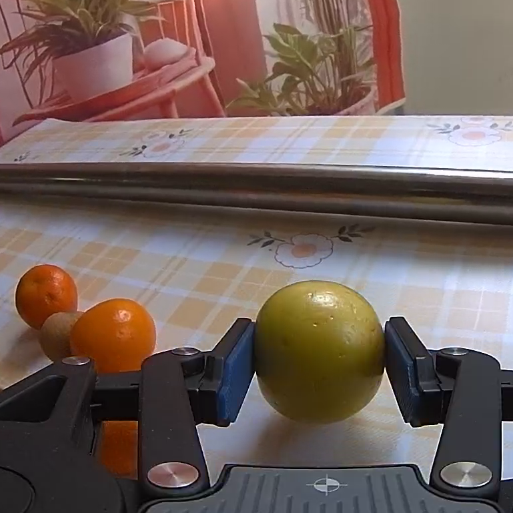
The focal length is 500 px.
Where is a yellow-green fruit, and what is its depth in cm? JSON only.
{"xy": [319, 337], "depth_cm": 12.5}
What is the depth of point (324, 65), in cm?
103.1
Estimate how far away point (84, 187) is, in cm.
35.0
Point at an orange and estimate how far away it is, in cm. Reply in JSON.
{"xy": [115, 331], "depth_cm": 19.0}
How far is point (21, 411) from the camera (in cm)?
6.9
